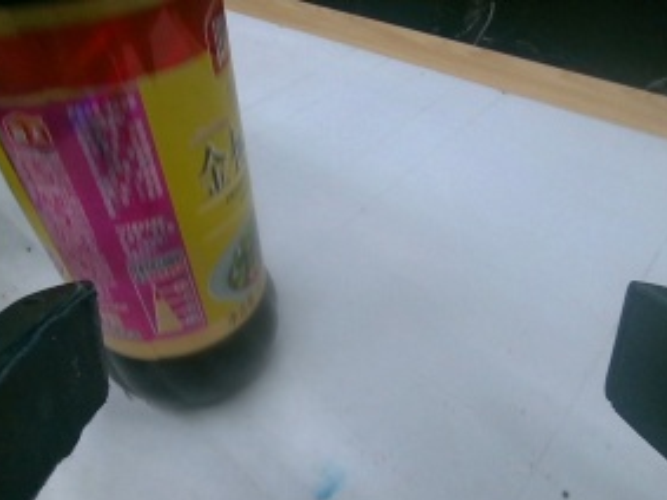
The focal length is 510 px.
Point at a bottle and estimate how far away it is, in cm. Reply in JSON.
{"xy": [93, 79], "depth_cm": 9.5}
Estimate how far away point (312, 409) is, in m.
0.18
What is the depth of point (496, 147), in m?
0.28
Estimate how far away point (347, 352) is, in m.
0.19
